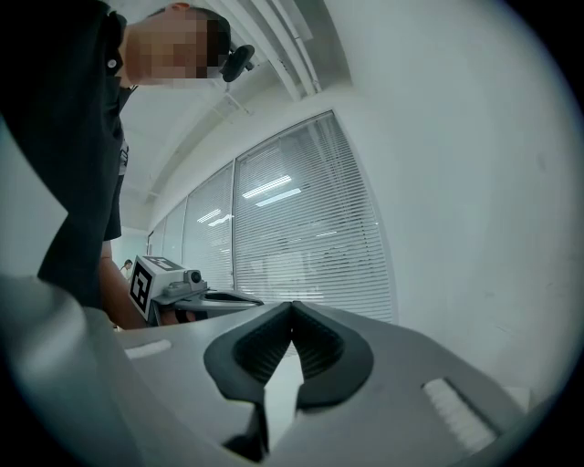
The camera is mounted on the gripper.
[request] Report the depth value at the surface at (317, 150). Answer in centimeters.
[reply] 98.3
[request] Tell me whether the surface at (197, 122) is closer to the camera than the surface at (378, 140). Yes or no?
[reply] no
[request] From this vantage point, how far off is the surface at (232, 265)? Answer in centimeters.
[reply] 112.1
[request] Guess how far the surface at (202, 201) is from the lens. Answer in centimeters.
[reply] 161.1
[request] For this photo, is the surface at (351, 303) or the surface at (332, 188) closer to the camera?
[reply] surface at (351, 303)
